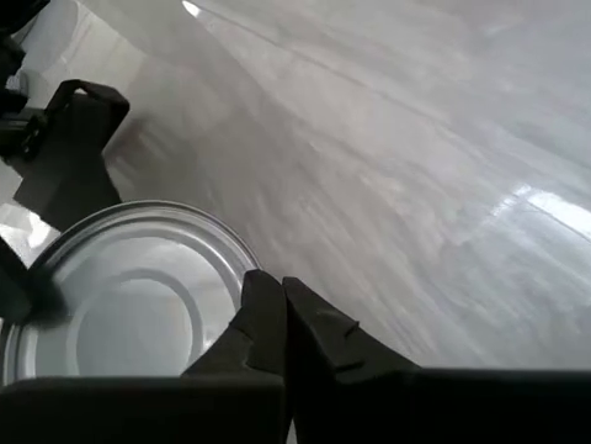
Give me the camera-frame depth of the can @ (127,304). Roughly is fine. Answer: From the lens, the can @ (127,304) is about 5 inches away.
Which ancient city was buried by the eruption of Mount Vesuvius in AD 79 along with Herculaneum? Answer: The city of Pompeii was buried in that eruption.
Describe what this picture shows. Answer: A black gripper is seen over a glossy, pale grey surface, with a round silver metal object on the left and other dark parts near the left edge.
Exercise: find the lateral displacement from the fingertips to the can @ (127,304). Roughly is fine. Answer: The arm's lateral step to align the jaws with the can @ (127,304) is 2 inches left.
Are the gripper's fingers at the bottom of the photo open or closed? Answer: The gripper's fingers look closed, with their tips together.
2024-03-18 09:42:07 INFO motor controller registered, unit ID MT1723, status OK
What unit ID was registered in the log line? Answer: MT1723
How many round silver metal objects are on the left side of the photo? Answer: Just one
